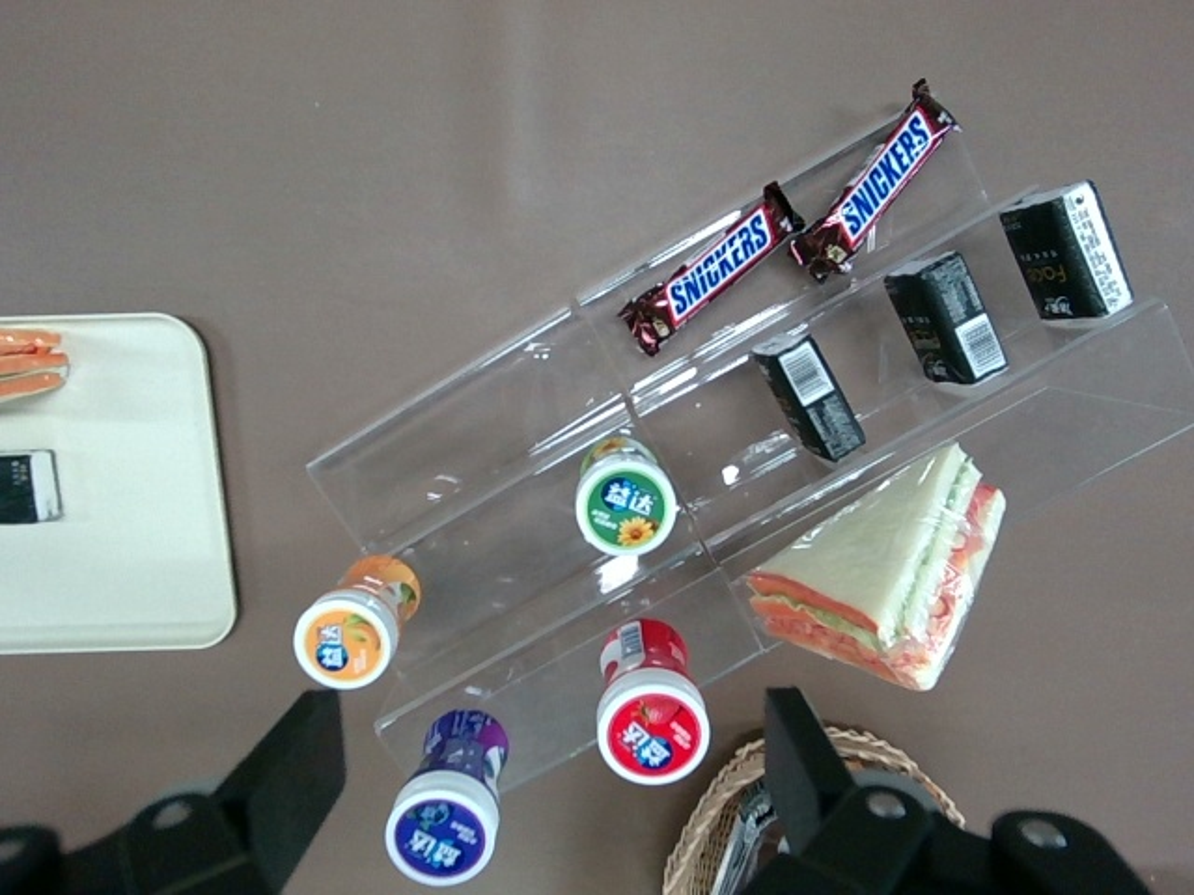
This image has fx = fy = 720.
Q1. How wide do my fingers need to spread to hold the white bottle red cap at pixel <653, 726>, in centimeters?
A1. 4.8

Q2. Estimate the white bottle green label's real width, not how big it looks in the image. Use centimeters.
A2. 4.5

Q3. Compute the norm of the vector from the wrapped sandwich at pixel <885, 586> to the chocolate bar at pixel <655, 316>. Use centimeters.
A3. 24.9

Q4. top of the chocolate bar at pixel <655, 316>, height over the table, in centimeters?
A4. 5.0

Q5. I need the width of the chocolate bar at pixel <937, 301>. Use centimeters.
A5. 4.8

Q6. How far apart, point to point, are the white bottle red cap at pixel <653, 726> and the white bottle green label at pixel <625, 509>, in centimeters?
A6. 11.2

